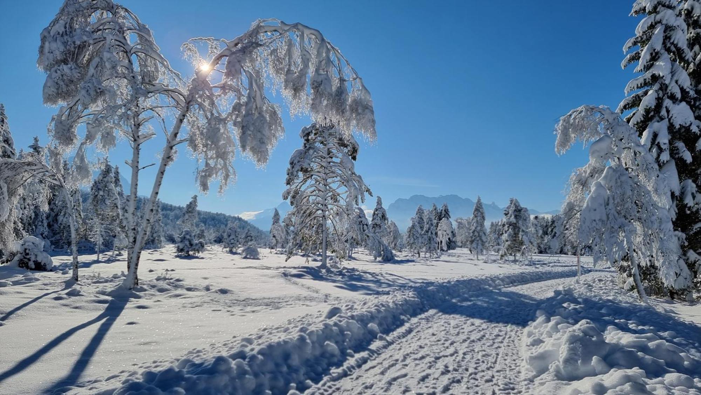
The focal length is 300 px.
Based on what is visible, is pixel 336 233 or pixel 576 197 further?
pixel 336 233

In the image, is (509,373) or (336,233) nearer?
(509,373)

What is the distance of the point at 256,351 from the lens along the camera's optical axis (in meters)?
4.52

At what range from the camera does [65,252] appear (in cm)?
4197

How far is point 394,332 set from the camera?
673cm

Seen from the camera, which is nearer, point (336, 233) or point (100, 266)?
point (336, 233)

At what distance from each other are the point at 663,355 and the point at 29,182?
20172mm

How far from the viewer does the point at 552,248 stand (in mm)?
64875

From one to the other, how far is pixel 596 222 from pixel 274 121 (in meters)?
11.6

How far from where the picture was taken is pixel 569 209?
43.8 feet

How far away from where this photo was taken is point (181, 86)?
1161 cm

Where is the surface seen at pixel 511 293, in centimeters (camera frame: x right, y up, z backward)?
(714, -427, -1316)

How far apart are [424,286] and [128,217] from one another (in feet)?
36.3

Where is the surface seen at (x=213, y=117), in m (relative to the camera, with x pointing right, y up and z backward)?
(-3.90, 2.27, -8.50)

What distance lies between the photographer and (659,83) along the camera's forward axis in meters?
12.2

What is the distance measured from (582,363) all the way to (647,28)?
51.8 ft

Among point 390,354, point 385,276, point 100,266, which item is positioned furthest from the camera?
point 100,266

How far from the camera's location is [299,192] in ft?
65.7

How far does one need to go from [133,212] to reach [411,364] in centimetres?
999

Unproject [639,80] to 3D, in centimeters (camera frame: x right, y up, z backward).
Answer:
(1229, 497, -1262)

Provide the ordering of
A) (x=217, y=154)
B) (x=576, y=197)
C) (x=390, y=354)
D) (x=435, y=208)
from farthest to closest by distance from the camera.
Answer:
(x=435, y=208) → (x=576, y=197) → (x=217, y=154) → (x=390, y=354)

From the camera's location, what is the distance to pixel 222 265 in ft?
83.1

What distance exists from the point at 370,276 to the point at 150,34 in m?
15.1
